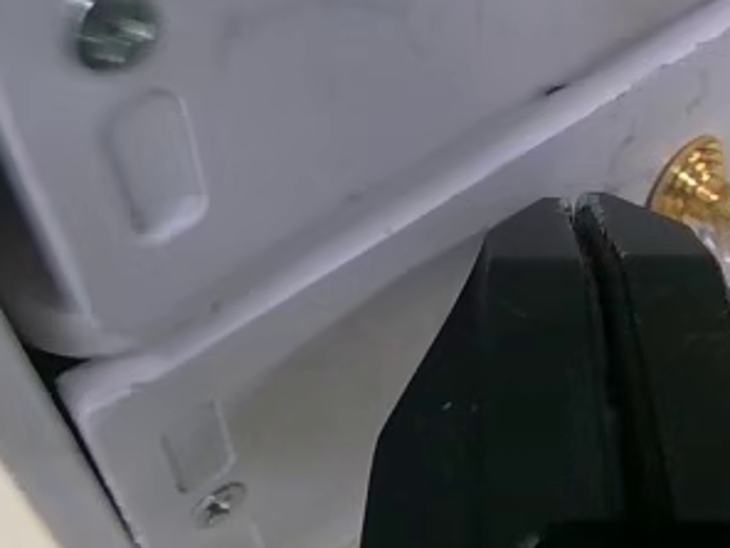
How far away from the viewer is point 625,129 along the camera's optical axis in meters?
0.098

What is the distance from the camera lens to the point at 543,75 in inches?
3.42

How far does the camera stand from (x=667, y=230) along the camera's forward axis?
8.5 centimetres

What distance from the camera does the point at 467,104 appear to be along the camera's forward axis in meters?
0.082

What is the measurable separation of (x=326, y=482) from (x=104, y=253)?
0.047 metres

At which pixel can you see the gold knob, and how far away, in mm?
(723, 206), 110 mm

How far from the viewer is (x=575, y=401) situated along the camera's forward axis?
6.6 centimetres

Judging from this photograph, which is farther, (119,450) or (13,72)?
(119,450)

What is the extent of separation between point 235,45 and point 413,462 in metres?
0.030

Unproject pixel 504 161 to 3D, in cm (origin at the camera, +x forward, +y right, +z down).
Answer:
(8.8, 1.3, -1.0)

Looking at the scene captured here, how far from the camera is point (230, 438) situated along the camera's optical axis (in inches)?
3.60

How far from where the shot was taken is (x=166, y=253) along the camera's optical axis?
7.3cm

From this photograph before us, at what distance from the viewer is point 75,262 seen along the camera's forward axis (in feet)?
0.226

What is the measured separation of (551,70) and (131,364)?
0.044 m

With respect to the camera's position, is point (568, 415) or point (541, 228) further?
point (541, 228)

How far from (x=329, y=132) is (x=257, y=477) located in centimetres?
4.0

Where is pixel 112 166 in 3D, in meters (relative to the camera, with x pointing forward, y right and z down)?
(0.066, -0.016, -0.007)
